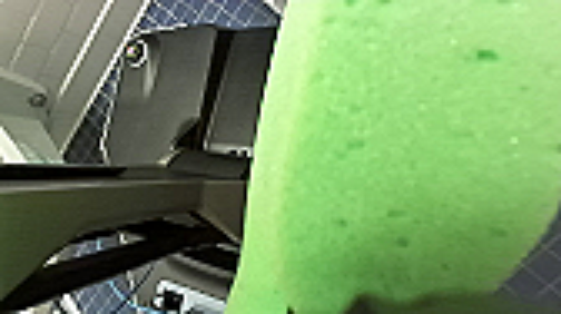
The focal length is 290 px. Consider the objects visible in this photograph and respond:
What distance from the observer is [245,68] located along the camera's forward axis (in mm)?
547

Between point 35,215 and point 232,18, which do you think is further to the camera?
point 232,18

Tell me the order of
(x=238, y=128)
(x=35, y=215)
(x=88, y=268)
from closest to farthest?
1. (x=35, y=215)
2. (x=88, y=268)
3. (x=238, y=128)

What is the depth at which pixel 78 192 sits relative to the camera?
0.575 feet

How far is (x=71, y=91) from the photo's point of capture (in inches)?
41.18

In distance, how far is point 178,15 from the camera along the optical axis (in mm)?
920

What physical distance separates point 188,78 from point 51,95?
76.7 centimetres

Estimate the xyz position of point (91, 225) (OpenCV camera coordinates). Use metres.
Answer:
(-0.115, 0.042, 0.185)

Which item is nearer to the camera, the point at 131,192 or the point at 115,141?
the point at 131,192

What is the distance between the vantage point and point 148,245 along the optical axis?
0.820 ft

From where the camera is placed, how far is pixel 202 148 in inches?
20.79

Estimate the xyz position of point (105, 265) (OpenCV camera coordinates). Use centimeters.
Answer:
(-12.2, 7.7, 21.2)

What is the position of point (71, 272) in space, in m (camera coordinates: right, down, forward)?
(-0.134, 0.075, 0.193)

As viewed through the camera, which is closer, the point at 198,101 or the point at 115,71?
the point at 198,101

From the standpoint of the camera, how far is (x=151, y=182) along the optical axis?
231 mm

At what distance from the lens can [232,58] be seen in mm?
564

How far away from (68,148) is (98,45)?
0.41 meters

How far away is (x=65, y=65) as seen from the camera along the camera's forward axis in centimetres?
97.8

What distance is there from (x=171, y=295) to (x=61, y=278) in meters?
0.33

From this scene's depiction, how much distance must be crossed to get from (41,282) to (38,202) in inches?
2.26

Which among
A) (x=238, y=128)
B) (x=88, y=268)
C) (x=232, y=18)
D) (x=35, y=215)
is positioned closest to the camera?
(x=35, y=215)

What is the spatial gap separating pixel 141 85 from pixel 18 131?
629 mm
